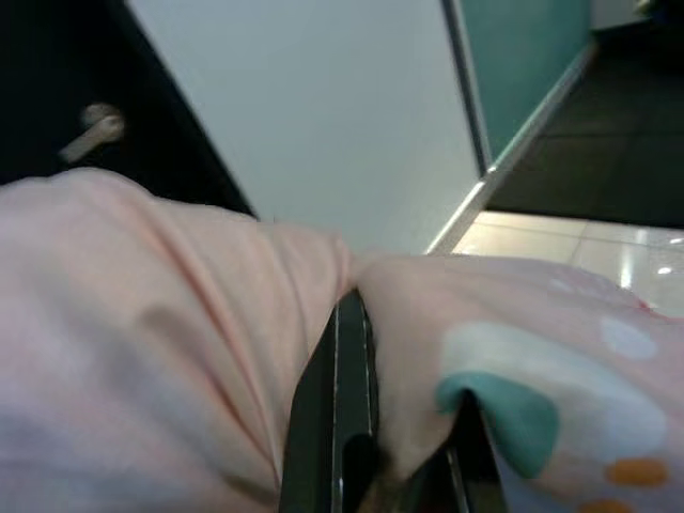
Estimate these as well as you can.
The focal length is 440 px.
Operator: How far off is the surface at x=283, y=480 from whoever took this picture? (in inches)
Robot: 2.4 inches
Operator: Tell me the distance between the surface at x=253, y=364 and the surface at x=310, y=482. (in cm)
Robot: 3.0 centimeters
